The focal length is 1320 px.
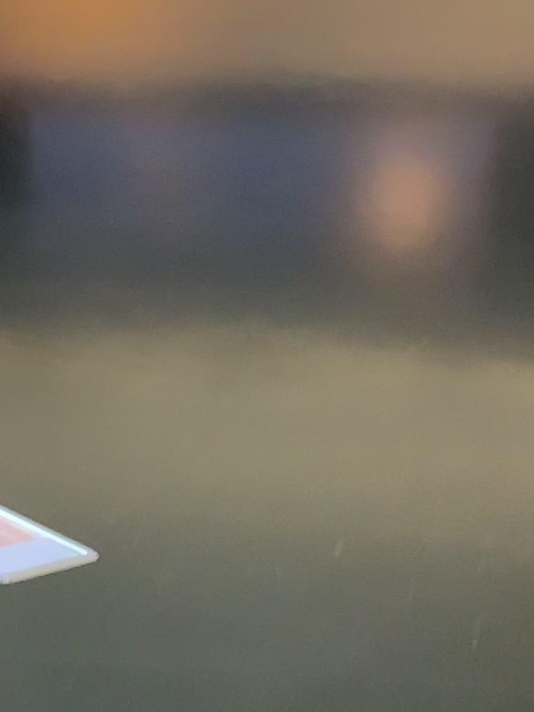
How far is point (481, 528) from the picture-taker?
13.6ft

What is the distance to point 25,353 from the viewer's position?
489 centimetres

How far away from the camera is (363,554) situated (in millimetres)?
4039

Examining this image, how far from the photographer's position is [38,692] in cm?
354

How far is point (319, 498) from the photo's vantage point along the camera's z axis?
4.25m

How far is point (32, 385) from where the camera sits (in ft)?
15.4

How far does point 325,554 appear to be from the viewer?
13.2ft
